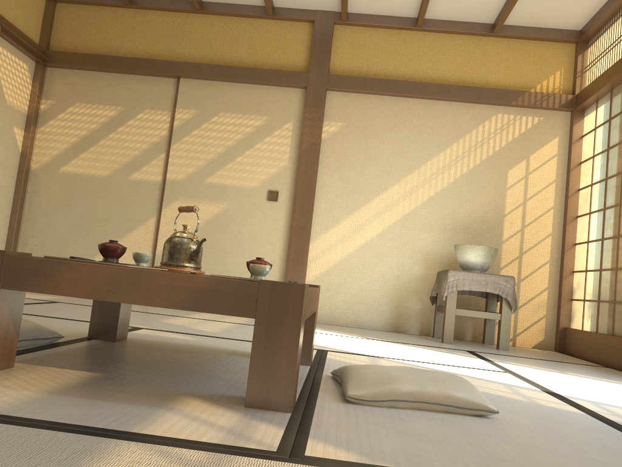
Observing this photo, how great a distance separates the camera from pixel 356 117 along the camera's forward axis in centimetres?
518

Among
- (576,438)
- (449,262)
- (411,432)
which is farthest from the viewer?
(449,262)

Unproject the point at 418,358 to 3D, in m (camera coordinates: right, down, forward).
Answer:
(0.61, 0.71, 3.07)

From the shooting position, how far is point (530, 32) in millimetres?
5095

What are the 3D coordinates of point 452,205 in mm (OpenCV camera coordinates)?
(1324, -265, 5050)

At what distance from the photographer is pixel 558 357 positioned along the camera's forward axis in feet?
13.6

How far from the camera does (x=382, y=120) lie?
516 centimetres

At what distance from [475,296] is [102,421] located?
425 centimetres

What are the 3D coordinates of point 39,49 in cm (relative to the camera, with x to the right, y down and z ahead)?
(-266, -180, 528)

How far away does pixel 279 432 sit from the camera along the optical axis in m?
1.27

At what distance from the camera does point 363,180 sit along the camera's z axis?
5.12m

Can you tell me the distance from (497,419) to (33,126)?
518 cm

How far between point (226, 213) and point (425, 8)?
103 inches

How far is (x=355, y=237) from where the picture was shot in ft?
16.6

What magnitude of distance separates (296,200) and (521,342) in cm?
243

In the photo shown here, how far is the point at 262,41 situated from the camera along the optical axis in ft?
17.4

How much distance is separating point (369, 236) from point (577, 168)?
2.00 metres

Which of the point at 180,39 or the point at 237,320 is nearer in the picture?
the point at 237,320

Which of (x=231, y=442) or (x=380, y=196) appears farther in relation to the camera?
(x=380, y=196)

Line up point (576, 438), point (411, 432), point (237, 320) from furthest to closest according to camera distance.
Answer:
point (237, 320)
point (576, 438)
point (411, 432)

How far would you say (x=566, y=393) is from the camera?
7.77 ft

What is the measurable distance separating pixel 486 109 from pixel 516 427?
408 centimetres

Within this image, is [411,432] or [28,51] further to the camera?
[28,51]
